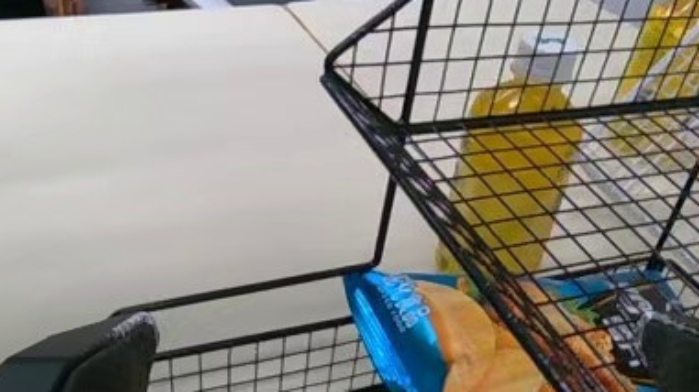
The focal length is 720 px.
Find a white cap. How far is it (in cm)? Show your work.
Pixel: (547, 59)
Opposite edges: (515, 50), (578, 65)
Span in pixels = sqrt((578 - 515)^2 + (65 - 50)^2) = 65 px
Actual span: about 3.1 cm
Distance from the camera = focal length * actual span / span in pixels = 720 * 3.1 / 65 = 34.3 cm
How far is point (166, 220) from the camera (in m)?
0.45
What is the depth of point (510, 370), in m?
0.27
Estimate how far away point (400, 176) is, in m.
0.19
